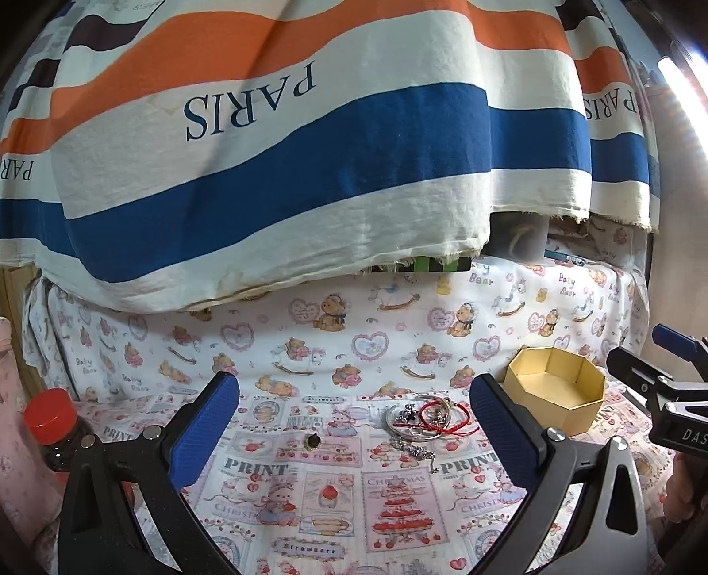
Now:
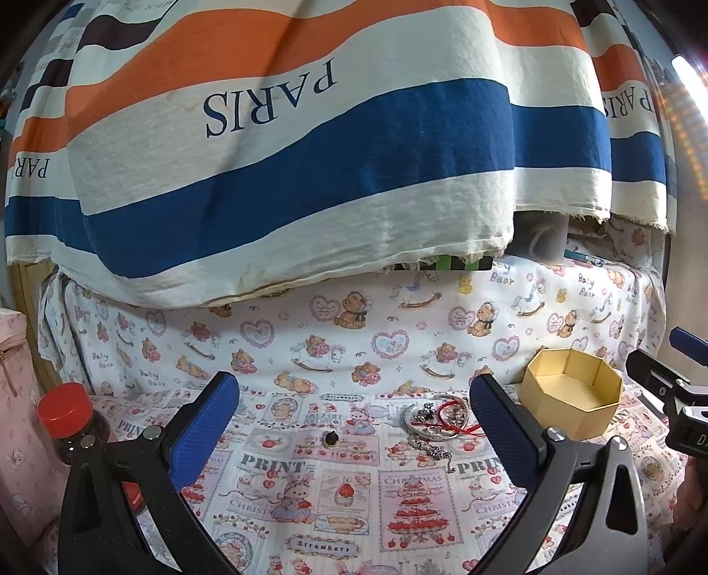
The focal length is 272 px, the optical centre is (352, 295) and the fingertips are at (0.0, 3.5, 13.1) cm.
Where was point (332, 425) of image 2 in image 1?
[314, 428]
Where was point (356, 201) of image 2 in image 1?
[334, 203]
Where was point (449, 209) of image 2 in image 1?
[425, 211]
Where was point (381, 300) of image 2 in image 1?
[360, 302]
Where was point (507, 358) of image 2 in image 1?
[488, 358]
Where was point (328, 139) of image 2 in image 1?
[308, 142]
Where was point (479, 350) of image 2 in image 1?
[459, 350]
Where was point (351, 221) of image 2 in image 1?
[329, 224]
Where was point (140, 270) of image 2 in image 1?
[121, 274]
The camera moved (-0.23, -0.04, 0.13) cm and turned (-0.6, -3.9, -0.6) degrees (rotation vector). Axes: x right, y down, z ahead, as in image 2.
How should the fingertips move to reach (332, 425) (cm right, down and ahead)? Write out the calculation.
Same point in image 1: (314, 428)
Lens distortion: small
With the camera's turn undone = (314, 428) rotated by (0.6, 3.9, 0.6) degrees = (332, 423)
Shift in y = 423 - 425 = -2 px, too small to triangulate
Estimated depth: about 22.9 cm
Right of the camera: about -1.8 cm
Down from the camera: about 12.0 cm
From the fingertips = (right, down, depth) - fingertips = (-1.8, 12.0, 22.9) - (0.0, 3.5, 13.1) = (-1.8, 8.5, 9.8) cm
If I closed now, would that point be between the fingertips? no
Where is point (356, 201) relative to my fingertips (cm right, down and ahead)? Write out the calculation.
Same point in image 1: (334, 203)
Lens distortion: small
With the camera's turn undone = (334, 203) rotated by (0.6, 3.9, 0.6) degrees = (353, 200)
Shift in x = 353 - 356 = -3 px, too small to triangulate
Estimated depth: about 15.4 cm
Right of the camera: about 0.2 cm
Down from the camera: about -5.6 cm
From the fingertips = (right, down, depth) - fingertips = (0.2, -5.6, 15.4) - (0.0, 3.5, 13.1) = (0.2, -9.1, 2.3) cm
If I closed now, would that point be between the fingertips? no
